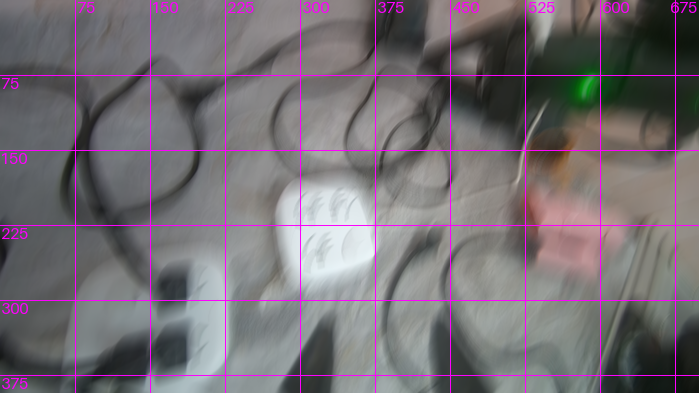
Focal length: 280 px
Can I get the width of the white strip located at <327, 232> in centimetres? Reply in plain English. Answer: Something like 9.8 centimetres.
